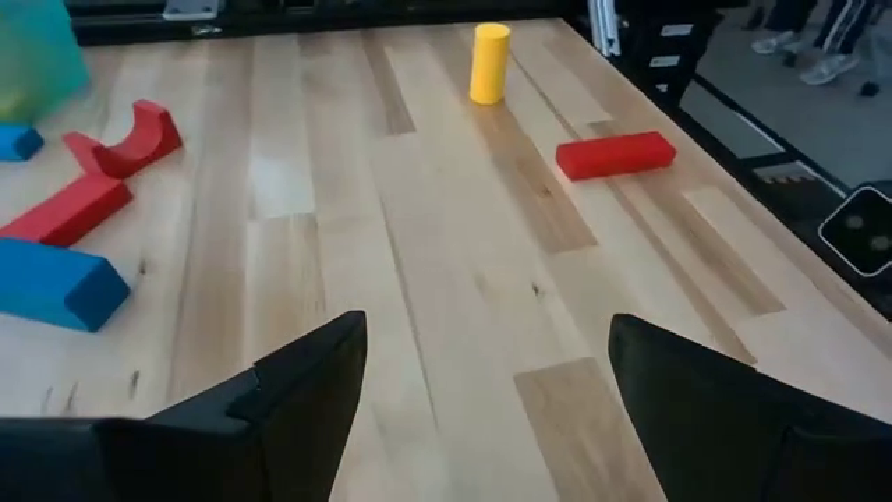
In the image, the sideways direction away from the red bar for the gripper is left.
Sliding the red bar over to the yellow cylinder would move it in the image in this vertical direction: up.
